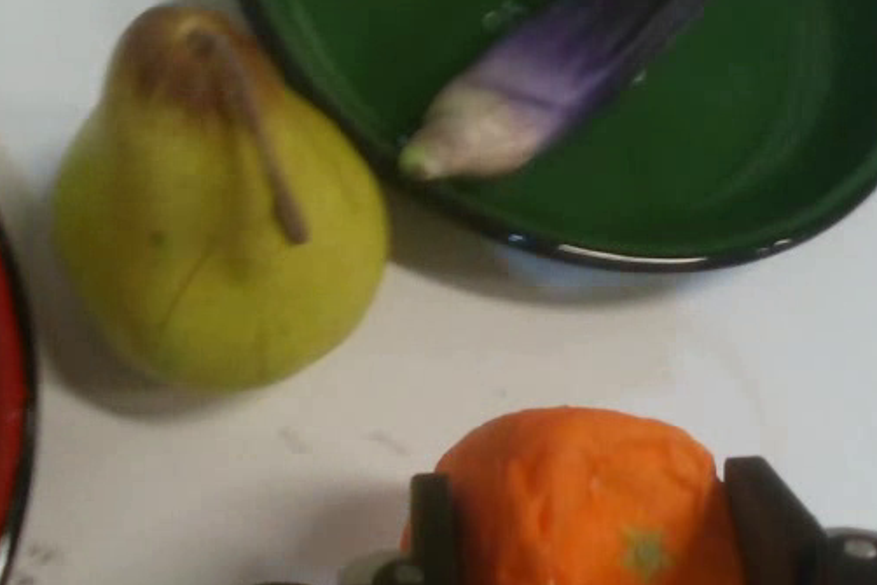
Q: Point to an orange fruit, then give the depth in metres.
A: x=598, y=538, 0.16 m
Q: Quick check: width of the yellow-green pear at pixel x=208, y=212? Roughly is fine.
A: 0.07 m
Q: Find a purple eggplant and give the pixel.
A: x=589, y=46
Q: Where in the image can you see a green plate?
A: x=816, y=117
